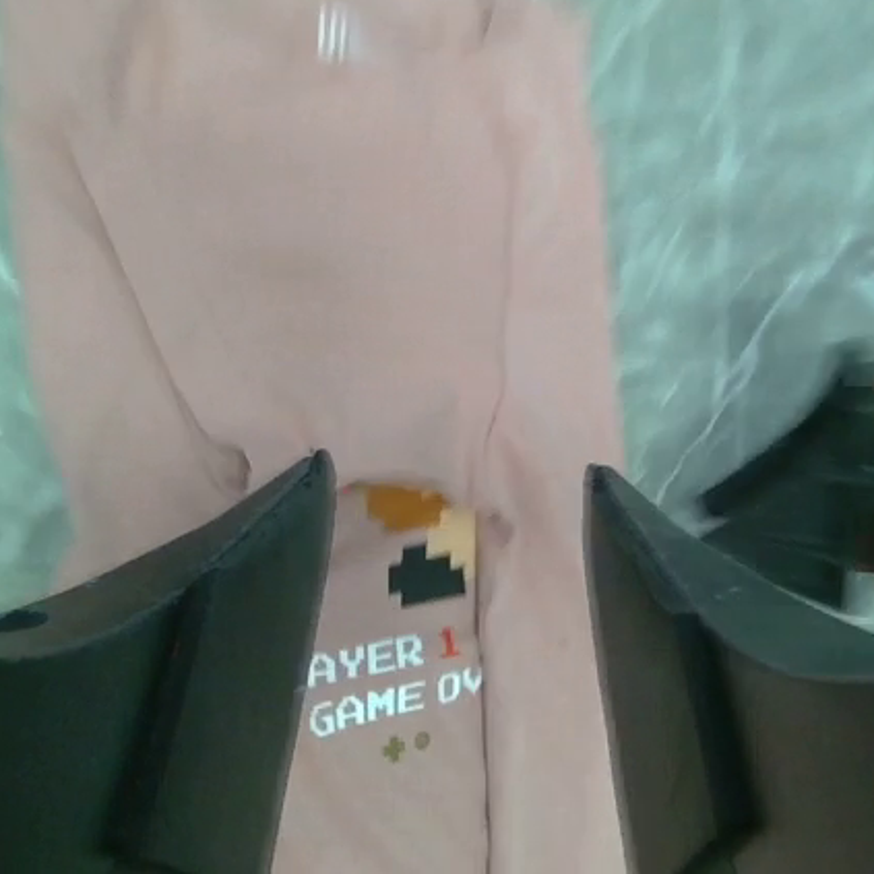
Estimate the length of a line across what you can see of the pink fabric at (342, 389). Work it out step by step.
True size ≈ 27.1 cm
Endpoints: (46, 413), (610, 369)
Size in the image = sqrt((610 - 46)^2 + (413 - 369)^2) = 566 px
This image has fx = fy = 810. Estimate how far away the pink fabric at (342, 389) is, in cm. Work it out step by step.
Depth = focal length * true size / size in the image = 810 * 27.1 / 566 = 38.8 cm
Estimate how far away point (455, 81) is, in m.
0.41
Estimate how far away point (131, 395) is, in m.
0.32
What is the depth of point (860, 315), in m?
0.57
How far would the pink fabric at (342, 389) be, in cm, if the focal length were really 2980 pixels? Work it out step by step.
Depth = focal length * true size / size in the image = 2980 * 27.1 / 566 = 142.7 cm
